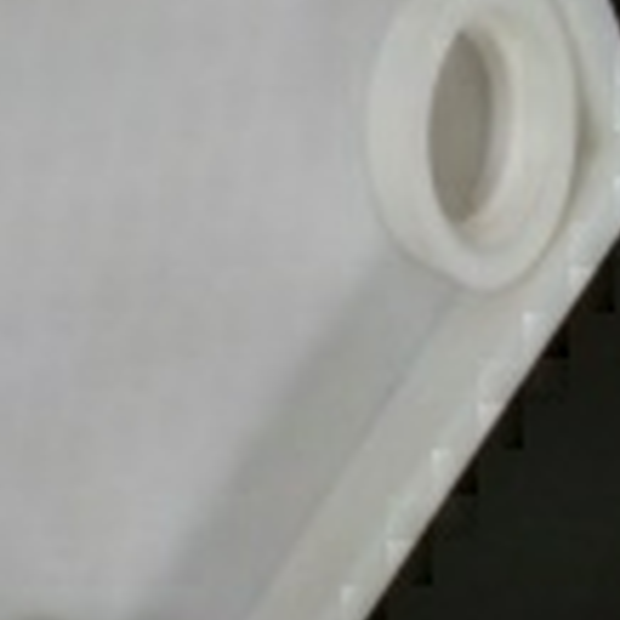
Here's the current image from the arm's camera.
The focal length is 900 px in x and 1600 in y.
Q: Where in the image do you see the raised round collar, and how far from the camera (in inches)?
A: (480, 122), 7.7 inches
